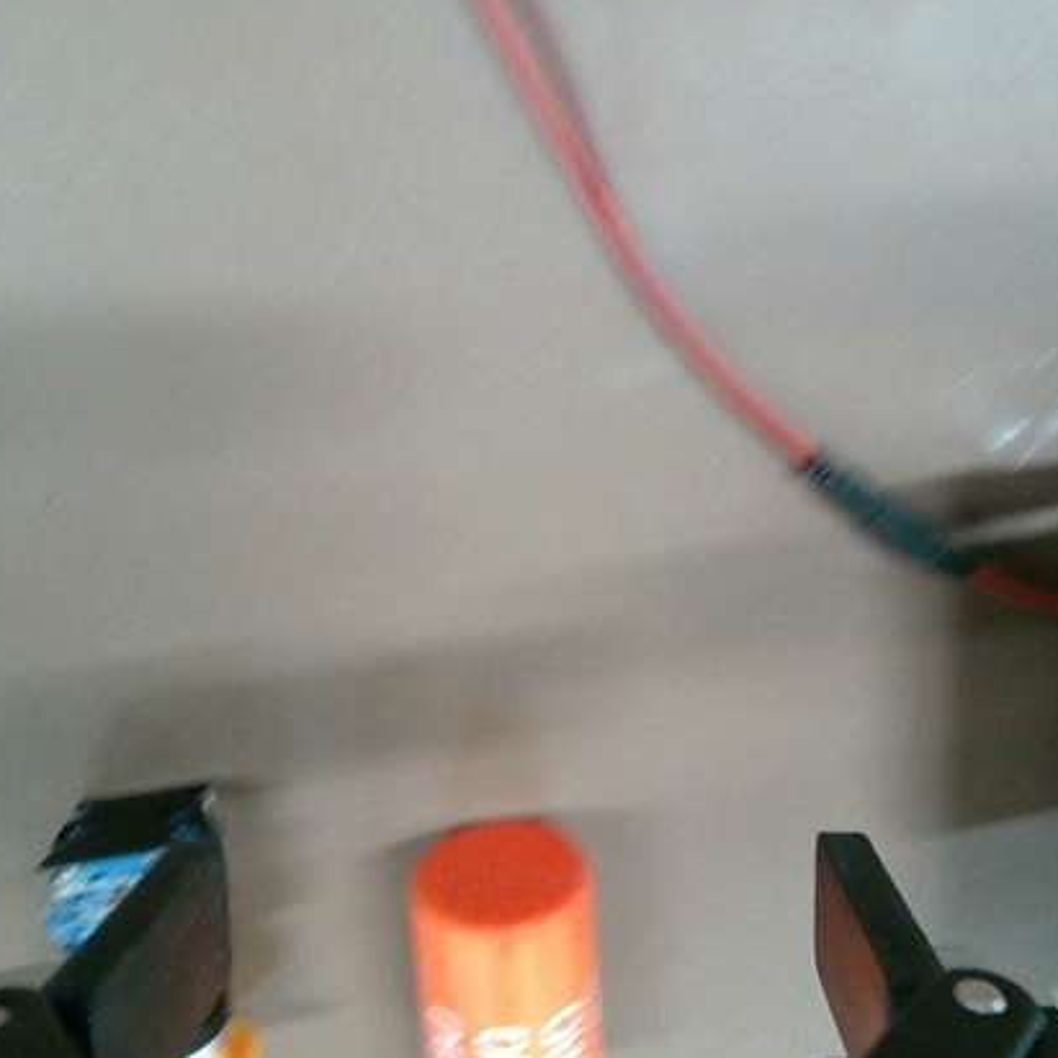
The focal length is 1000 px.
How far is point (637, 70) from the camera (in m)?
0.231
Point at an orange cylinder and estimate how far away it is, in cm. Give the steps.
Position in the image: (505, 940)
Edge pixels: (416, 960), (596, 951)
Size in the image = √((596 − 416)² + (960 − 951)²) = 180 px
Real size ≈ 4.6 cm
Depth = focal length × real size ÷ size in the image = 1000 × 4.6 ÷ 180 = 25.6 cm
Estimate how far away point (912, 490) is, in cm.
27.3
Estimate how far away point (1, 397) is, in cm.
22.4
